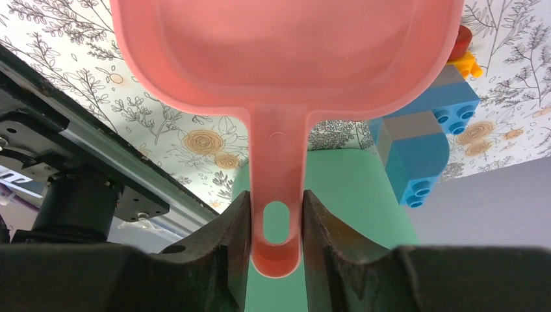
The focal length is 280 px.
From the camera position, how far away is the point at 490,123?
1.022 ft

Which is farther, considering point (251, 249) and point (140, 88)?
point (140, 88)

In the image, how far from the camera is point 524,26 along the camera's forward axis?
0.214 meters

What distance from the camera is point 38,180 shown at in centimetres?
29.1

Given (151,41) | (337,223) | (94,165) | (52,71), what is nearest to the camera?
(337,223)

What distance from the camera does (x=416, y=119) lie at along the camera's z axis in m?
0.178

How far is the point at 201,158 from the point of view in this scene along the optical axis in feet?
1.001

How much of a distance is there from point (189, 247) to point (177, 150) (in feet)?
0.770

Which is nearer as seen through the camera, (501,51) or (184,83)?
(184,83)

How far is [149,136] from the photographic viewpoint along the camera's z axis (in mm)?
267

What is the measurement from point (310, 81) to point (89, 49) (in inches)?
6.19

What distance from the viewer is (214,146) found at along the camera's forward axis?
0.291 metres

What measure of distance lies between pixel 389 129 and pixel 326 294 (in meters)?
0.137

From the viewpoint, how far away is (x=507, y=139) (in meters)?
0.340

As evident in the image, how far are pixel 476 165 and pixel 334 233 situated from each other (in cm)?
39.7

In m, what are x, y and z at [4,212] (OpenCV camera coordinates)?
(-0.338, 0.066, 0.344)

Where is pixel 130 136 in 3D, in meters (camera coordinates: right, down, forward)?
(-0.139, -0.022, 0.263)

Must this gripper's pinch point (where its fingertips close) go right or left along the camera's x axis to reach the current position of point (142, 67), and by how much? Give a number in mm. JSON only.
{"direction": "left", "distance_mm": 56}

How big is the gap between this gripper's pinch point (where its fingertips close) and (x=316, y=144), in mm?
166

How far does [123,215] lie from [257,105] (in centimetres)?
33.4

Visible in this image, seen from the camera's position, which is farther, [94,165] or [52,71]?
[94,165]

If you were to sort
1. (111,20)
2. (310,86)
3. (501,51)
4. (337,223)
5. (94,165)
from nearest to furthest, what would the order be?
(337,223)
(310,86)
(111,20)
(501,51)
(94,165)

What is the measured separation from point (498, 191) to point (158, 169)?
0.506m

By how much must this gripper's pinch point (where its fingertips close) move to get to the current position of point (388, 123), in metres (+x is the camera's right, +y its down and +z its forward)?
(0.073, -0.042, 0.032)

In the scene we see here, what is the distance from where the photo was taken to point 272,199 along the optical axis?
13.5 centimetres

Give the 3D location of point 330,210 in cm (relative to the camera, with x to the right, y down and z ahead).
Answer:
(5.0, 4.9, 26.8)

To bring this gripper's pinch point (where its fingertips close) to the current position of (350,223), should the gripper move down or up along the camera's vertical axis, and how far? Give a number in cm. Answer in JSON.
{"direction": "down", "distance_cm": 4.1}
